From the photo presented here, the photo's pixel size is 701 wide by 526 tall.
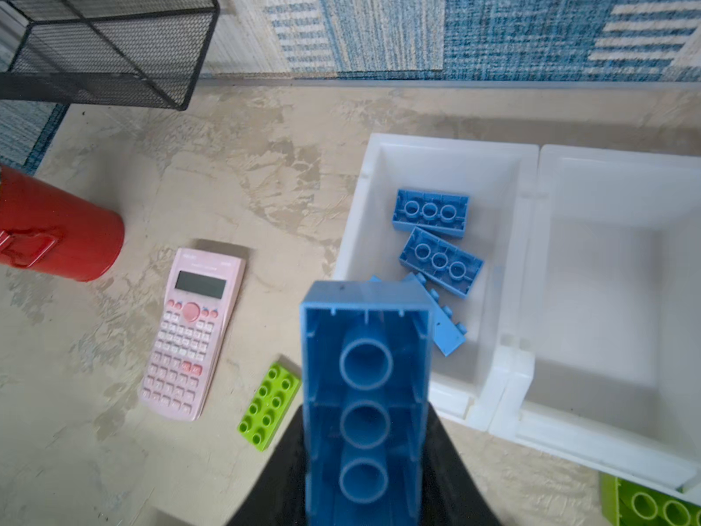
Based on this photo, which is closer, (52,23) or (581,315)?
(581,315)

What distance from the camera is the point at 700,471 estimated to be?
15.6cm

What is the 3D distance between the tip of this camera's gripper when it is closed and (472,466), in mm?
183

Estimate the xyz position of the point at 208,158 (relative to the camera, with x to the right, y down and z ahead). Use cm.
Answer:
(-18.0, -12.5, 38.4)

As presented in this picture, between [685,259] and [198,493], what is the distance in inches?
16.75

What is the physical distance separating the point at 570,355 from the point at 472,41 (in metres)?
0.29

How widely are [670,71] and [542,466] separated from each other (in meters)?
0.36

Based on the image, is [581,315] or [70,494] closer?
[581,315]

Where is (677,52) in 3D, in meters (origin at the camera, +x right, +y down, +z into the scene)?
(0.298, -0.180, 0.254)

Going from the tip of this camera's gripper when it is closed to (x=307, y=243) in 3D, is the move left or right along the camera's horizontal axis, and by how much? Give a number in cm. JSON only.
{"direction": "left", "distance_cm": 4.8}

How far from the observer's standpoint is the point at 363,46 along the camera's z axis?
33.6 centimetres

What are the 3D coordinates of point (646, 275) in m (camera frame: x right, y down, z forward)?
(0.228, 0.009, 0.218)

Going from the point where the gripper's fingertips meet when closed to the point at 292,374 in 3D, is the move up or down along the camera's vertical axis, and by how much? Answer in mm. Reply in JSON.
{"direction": "down", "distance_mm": 44}

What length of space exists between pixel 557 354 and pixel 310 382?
0.746 feet

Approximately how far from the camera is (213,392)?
11.71 inches

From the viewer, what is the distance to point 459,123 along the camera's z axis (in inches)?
11.82

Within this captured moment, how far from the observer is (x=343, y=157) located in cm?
32.8

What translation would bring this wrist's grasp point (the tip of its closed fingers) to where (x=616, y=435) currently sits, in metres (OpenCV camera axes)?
(0.158, 0.048, 0.078)

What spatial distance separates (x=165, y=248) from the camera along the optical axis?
364 mm

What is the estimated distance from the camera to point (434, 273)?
9.51 inches

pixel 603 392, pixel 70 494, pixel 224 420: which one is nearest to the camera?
pixel 603 392

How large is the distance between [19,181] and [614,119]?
566 millimetres

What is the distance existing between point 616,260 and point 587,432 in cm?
13.1

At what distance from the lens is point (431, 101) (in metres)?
0.32

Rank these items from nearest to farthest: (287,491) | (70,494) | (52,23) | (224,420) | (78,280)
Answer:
1. (287,491)
2. (224,420)
3. (70,494)
4. (78,280)
5. (52,23)

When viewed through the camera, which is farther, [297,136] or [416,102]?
[297,136]

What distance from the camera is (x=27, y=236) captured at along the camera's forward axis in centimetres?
30.1
